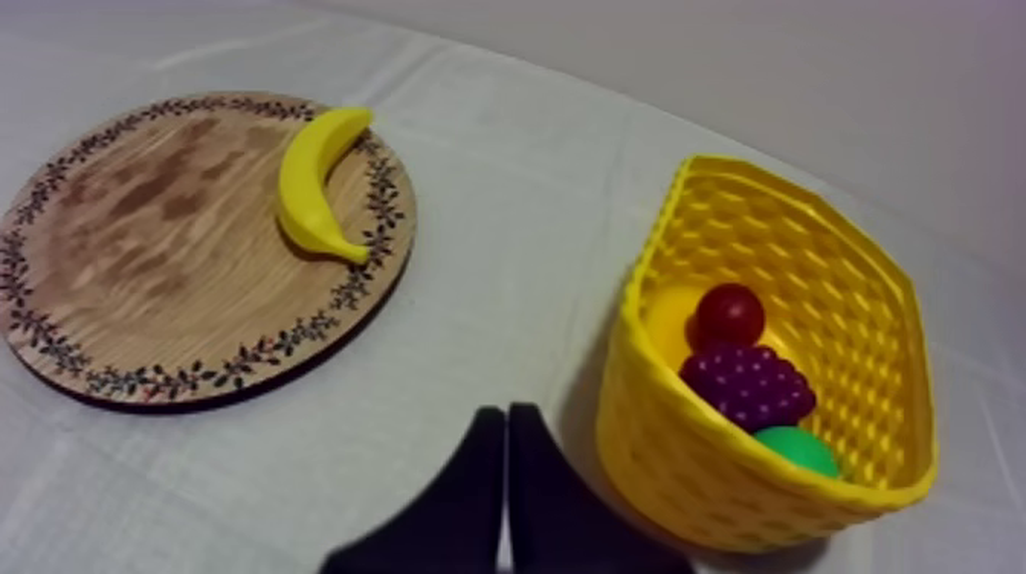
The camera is 26.5 cm above the table.
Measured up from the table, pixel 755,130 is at 1.9 cm.
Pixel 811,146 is 2.9 cm above the table.
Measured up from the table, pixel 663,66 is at 4.5 cm.
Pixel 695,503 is 4.7 cm above the table.
